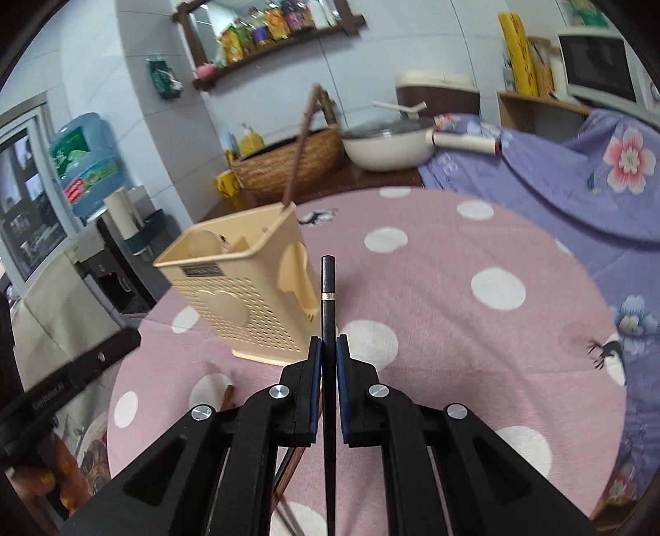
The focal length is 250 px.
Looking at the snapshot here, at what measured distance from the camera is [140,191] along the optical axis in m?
0.743

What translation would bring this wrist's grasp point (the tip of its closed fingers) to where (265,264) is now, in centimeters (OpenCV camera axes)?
(-4.4, -4.5, 3.5)

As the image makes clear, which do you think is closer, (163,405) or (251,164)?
(163,405)

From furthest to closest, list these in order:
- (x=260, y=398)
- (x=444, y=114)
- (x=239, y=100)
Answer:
(x=239, y=100)
(x=444, y=114)
(x=260, y=398)

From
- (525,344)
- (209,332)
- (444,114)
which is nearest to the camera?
(525,344)

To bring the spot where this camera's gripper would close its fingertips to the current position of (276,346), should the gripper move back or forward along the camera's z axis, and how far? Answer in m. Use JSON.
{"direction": "forward", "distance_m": 0.112}

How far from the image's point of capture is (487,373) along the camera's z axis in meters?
0.186

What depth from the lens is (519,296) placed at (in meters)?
0.233

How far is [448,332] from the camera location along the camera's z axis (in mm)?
237

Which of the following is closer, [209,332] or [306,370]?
[306,370]

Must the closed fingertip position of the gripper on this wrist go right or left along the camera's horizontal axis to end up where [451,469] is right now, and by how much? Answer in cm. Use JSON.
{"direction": "right", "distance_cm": 3.0}

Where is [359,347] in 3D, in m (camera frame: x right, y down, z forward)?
(0.031, 0.073, 0.259)

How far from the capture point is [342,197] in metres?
0.586

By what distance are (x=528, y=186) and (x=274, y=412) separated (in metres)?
0.644

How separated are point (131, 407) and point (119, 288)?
80.3cm

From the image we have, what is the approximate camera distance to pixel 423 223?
402 mm

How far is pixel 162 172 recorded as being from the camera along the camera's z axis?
712 millimetres

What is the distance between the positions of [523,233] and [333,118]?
0.816 metres

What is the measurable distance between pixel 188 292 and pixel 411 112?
702 millimetres

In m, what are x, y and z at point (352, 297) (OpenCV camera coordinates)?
(0.028, 0.025, 0.319)

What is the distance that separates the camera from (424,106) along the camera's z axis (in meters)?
0.548

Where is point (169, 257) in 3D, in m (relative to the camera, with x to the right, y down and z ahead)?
(-0.166, -0.022, 0.224)

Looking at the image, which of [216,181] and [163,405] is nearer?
[163,405]

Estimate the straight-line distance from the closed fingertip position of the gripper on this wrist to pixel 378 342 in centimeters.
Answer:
13.9

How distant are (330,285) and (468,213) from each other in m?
0.376

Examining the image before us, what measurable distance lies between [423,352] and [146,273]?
93.8cm

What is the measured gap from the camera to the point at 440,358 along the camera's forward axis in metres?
0.218
